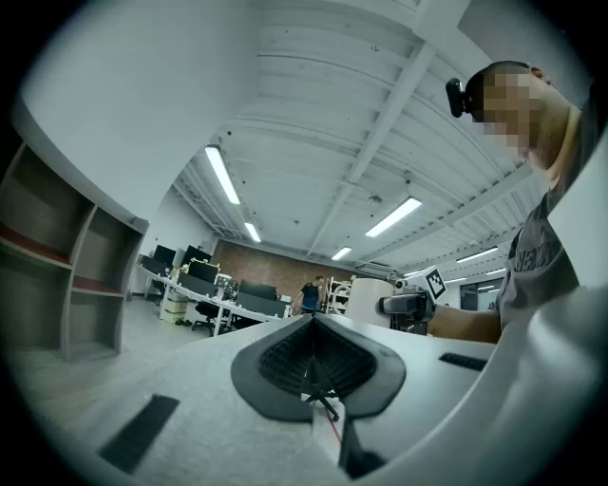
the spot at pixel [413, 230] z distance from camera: 2.826 metres
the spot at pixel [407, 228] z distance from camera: 2.833 metres
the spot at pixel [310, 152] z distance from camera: 1.730 metres
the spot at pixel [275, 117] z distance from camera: 1.319 metres
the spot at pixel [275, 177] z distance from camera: 2.304 metres
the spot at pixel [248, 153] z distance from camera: 1.871 metres
